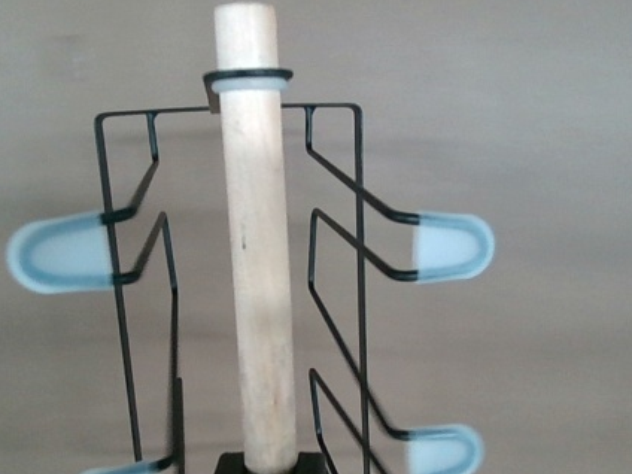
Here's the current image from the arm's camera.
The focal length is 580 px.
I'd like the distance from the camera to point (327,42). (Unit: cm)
39.6 cm.

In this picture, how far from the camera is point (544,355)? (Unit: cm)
44.3 cm.

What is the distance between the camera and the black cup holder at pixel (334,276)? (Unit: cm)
42.2 cm.

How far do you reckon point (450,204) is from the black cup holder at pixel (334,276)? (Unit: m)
0.098 m.

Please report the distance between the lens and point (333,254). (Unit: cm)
41.9 cm.

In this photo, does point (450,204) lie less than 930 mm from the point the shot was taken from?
Yep.

